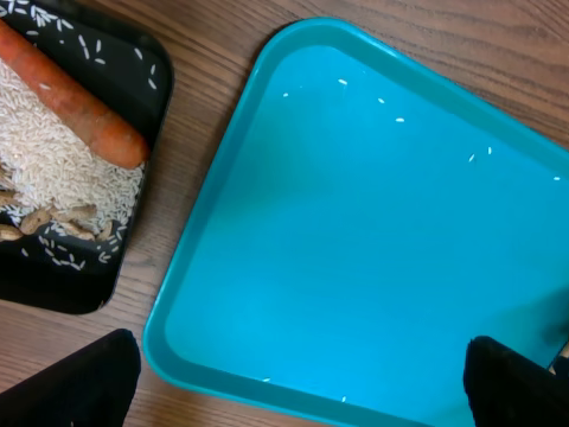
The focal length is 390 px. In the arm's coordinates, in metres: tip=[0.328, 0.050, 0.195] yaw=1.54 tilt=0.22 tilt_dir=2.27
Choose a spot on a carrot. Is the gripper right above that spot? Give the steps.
Carrot: at (114, 140)
Going straight down, the gripper lands at: (257, 178)
Error right in the picture: about -0.086 m
Error up in the picture: about 0.032 m
Picture right, in the arm's axes = (cos(yaw), sin(yaw)) = (cos(1.54), sin(1.54)) = (0.031, 1.000)
Picture up, in the arm's axes = (-sin(yaw), cos(yaw)) = (-1.000, 0.031)
Move = error right * picture right + error up * picture up = -0.086 * (0.031, 1.000) + 0.032 * (-1.000, 0.031) = (-0.035, -0.085) m
Target = tip + move = (0.328, 0.050) + (-0.035, -0.085) = (0.293, -0.035) m
Length of the move = sqrt((-0.035)^2 + (-0.085)^2) = 0.092 m
Lined up (within 0.02 m)? 0.092 >= 0.02, so no
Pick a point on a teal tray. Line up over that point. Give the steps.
Teal tray: at (403, 230)
Going straight down, the gripper lands at: (257, 178)
Error right in the picture: about 0.118 m
Error up in the picture: about -0.046 m
Picture right, in the arm's axes = (cos(yaw), sin(yaw)) = (cos(1.54), sin(1.54)) = (0.031, 1.000)
Picture up, in the arm's axes = (-sin(yaw), cos(yaw)) = (-1.000, 0.031)
Move = error right * picture right + error up * picture up = 0.118 * (0.031, 1.000) + (-0.046) * (-1.000, 0.031) = (0.050, 0.117) m
Target = tip + move = (0.328, 0.050) + (0.050, 0.117) = (0.378, 0.167) m
Length of the move = sqrt(0.050^2 + 0.117^2) = 0.127 m
Lined up already (within 0.02 m)? 0.127 >= 0.02, so no
